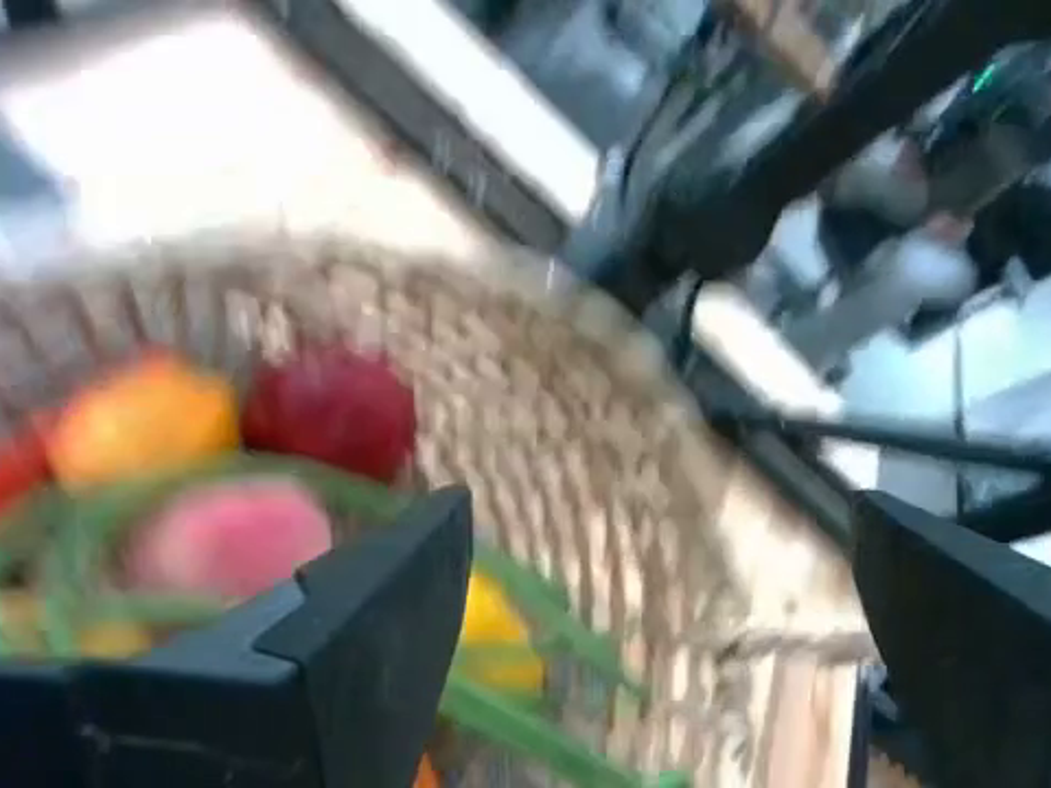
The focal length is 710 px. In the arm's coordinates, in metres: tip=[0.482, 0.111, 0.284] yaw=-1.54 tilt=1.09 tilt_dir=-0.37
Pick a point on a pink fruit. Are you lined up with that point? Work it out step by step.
Pink fruit: pixel (235, 535)
Spot straight below the gripper: (228, 752)
Gap right in the picture ~ -0.034 m
Gap up in the picture ~ 0.063 m
Picture right, in the arm's axes = (cos(yaw), sin(yaw)) = (cos(-1.54), sin(-1.54)) = (0.031, -1.000)
Picture up, in the arm's axes = (-sin(yaw), cos(yaw)) = (1.000, 0.031)
Move = gap right * picture right + gap up * picture up = -0.034 * (0.031, -1.000) + 0.063 * (1.000, 0.031) = (0.062, 0.036) m
Target = tip + move = (0.482, 0.111) + (0.062, 0.036) = (0.544, 0.147) m
Distance to move = sqrt(0.062**2 + 0.036**2) = 0.072 m
Lined up (within 0.02 m)? 0.072 >= 0.02, so no
